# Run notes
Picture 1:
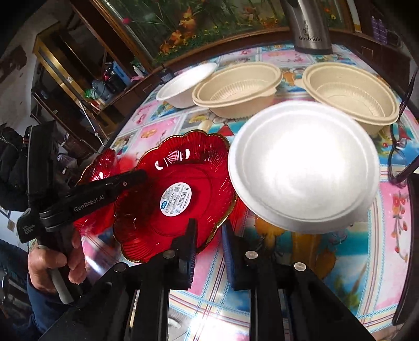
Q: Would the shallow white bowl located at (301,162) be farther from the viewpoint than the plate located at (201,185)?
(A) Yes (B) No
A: (B)
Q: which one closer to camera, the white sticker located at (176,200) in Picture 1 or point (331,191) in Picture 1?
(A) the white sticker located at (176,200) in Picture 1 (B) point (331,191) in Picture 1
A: (B)
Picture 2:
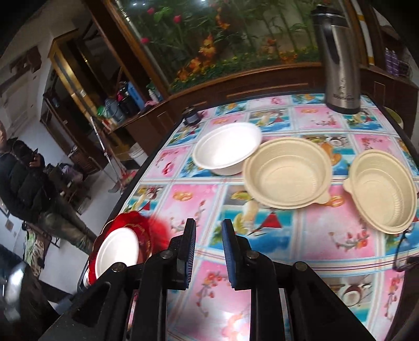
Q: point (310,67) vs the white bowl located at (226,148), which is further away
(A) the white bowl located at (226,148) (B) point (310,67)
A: (B)
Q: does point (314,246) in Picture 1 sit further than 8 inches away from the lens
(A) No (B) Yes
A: (A)
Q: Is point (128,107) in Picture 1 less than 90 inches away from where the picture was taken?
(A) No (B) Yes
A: (B)
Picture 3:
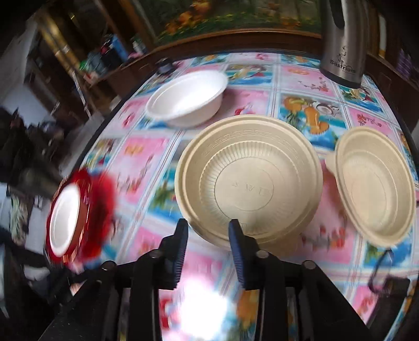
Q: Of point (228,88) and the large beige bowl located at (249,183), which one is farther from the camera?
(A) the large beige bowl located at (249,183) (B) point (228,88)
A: (B)
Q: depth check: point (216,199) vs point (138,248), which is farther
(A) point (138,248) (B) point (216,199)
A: (A)
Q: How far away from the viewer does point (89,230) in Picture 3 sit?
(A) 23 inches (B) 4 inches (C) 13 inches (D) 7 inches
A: (D)
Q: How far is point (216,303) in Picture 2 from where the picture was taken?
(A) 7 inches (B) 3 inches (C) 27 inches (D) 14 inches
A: (A)
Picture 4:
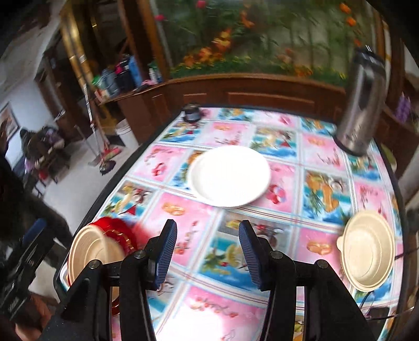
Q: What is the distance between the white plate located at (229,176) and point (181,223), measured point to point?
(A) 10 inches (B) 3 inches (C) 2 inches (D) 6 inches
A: (D)
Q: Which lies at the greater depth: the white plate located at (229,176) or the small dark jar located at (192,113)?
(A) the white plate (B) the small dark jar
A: (B)
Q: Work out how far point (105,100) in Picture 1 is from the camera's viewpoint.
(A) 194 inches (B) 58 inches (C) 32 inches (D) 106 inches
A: (B)
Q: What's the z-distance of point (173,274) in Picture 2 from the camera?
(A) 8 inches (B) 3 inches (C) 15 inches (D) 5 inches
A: (B)
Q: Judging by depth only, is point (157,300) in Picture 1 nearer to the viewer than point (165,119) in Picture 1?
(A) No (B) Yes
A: (B)
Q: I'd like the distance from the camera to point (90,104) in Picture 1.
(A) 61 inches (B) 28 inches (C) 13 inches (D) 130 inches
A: (A)
